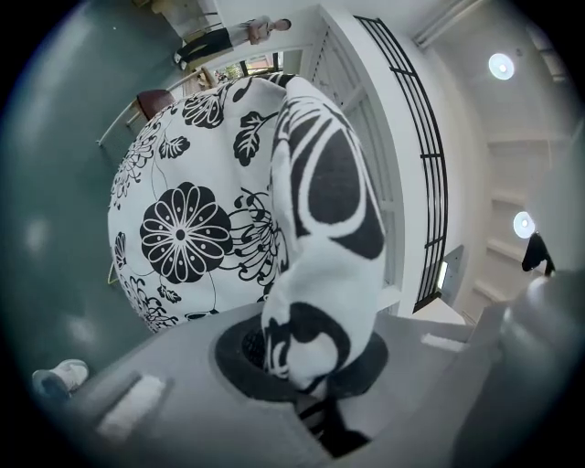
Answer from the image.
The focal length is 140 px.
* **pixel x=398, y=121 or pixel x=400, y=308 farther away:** Pixel x=400, y=308.
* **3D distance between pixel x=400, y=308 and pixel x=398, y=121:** 2.80 meters.
